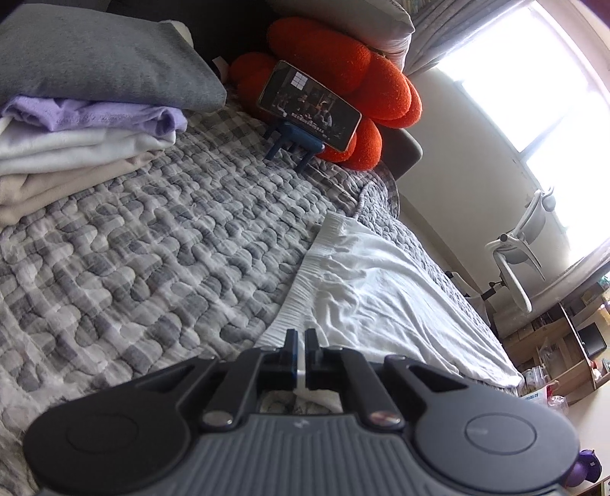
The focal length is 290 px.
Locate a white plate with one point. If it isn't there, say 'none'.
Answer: none
Which one is closer to the lens, point (527, 355) or point (170, 41), in this image?
Answer: point (170, 41)
Locate the grey checked quilt with one point. If it isn't there, say 'none'.
Answer: (153, 248)
nearer the camera? the white garment at (381, 298) or point (482, 165)
If it isn't there, say 'none'.
Answer: the white garment at (381, 298)
